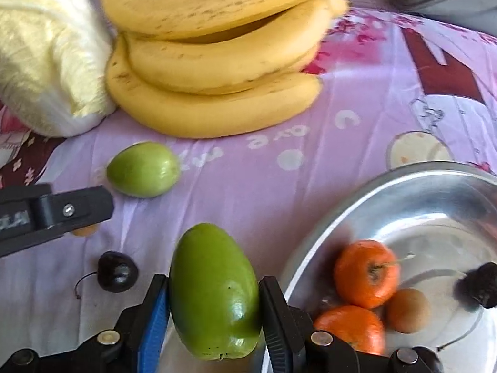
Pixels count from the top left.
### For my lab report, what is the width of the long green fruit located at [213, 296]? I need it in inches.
~1.4 in

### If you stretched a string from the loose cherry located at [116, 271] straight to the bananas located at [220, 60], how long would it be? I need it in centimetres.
~15.3 cm

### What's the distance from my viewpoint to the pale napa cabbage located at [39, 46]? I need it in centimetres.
~14.6 cm

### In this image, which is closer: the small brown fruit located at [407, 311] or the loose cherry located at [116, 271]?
The small brown fruit

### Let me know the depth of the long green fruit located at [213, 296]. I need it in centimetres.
~9.8 cm

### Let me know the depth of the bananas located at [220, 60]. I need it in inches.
~7.0 in

